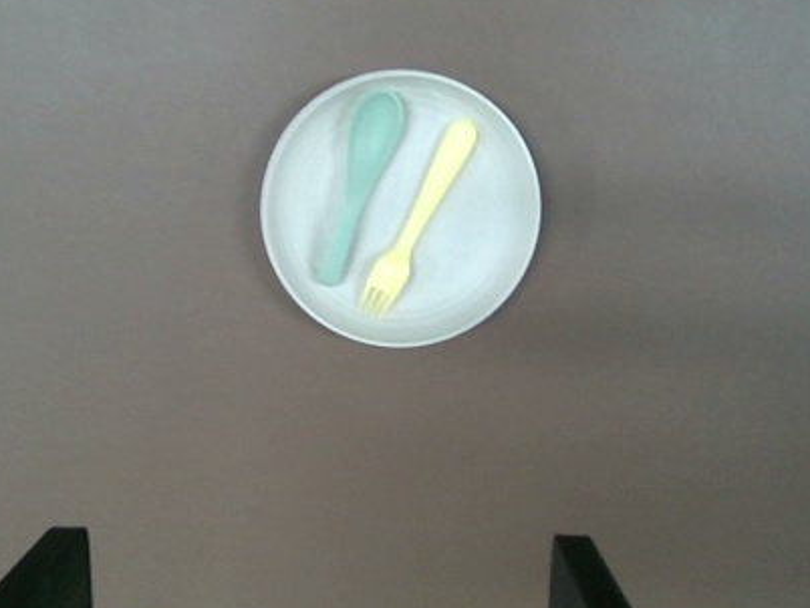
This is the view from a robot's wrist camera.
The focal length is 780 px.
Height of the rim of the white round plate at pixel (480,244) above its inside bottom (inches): 0.6
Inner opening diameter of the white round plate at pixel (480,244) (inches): 7.2
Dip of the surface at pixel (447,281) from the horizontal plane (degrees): 5
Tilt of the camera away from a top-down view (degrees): 15
